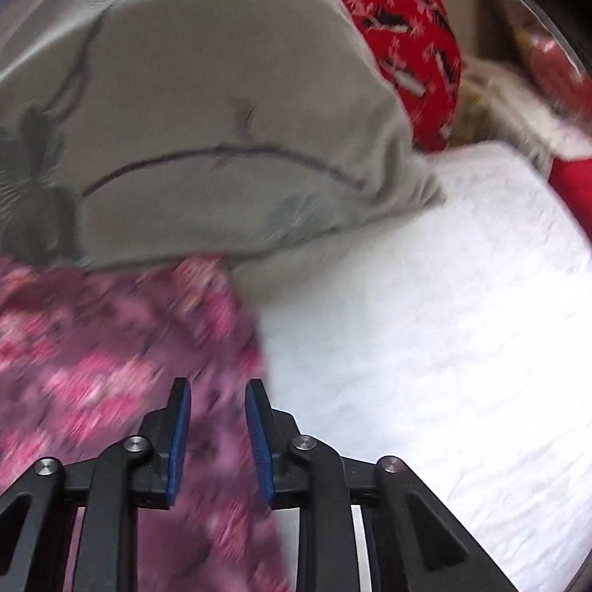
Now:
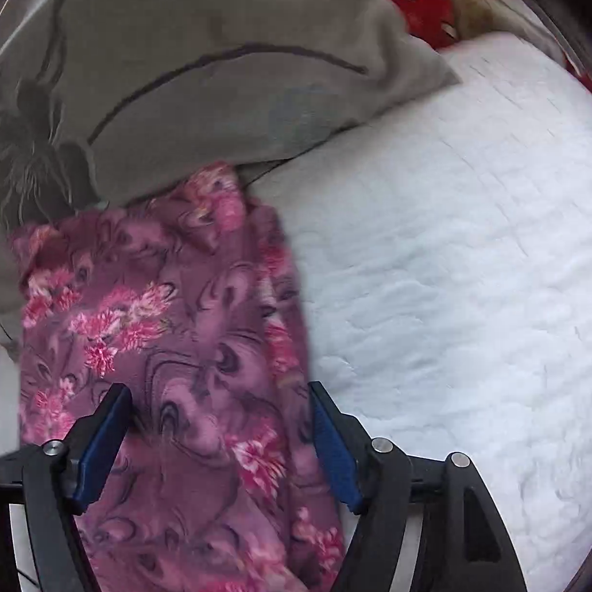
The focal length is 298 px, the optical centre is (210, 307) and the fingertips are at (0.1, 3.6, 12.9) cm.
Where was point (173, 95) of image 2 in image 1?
[181, 176]
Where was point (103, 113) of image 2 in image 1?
[105, 171]
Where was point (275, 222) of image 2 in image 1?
[254, 323]
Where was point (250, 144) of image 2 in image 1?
[240, 239]
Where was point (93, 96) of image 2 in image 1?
[99, 148]
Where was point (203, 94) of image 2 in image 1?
[209, 183]
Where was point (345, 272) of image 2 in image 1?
[306, 379]
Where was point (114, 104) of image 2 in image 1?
[119, 165]
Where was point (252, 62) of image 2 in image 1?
[265, 164]
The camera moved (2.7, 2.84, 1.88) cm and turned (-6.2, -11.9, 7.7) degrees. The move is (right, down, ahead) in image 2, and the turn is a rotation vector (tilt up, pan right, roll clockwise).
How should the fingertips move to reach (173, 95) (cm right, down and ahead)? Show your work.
Same point in image 1: (181, 176)
Lens distortion: too large to triangulate
Depth ~ 14.8 cm
Right of the camera ~ -2.3 cm
Down from the camera ~ -13.1 cm
Offset = (right, down, depth) - fingertips = (-2.3, -13.1, 14.8) - (0.1, 3.6, 12.9) = (-2.4, -16.7, 1.9) cm
Between the fingers? no
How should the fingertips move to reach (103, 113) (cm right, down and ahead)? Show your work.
Same point in image 1: (105, 171)
Lens distortion: too large to triangulate
Depth ~ 16.3 cm
Right of the camera ~ -7.3 cm
Down from the camera ~ -13.3 cm
Offset = (right, down, depth) - fingertips = (-7.3, -13.3, 16.3) - (0.1, 3.6, 12.9) = (-7.4, -16.9, 3.4) cm
Between the fingers? no
